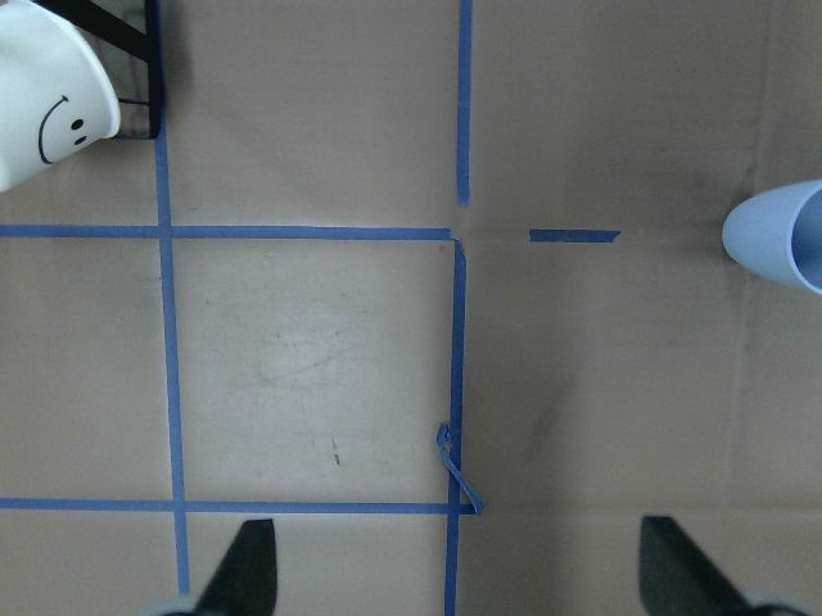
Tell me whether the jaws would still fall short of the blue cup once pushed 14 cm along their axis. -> Yes
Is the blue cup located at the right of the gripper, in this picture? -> Yes
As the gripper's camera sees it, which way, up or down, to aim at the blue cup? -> up
